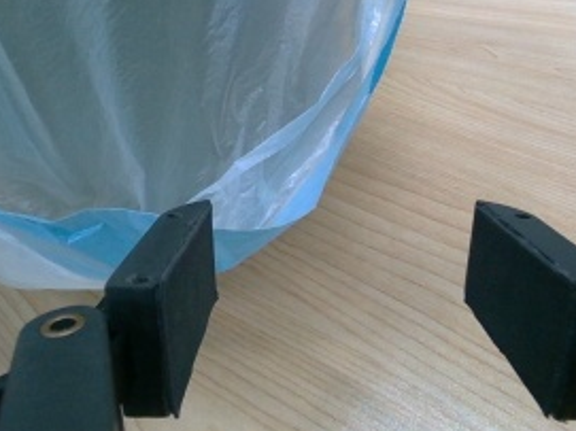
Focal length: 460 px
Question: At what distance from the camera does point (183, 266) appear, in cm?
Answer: around 8.8 cm

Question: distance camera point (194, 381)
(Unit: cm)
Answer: around 15.6 cm

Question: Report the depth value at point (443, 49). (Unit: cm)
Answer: around 31.7 cm

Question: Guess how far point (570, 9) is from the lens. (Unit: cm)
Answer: around 34.1 cm

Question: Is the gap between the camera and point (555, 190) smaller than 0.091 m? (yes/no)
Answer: no

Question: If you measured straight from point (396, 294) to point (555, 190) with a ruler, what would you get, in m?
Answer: around 0.092 m

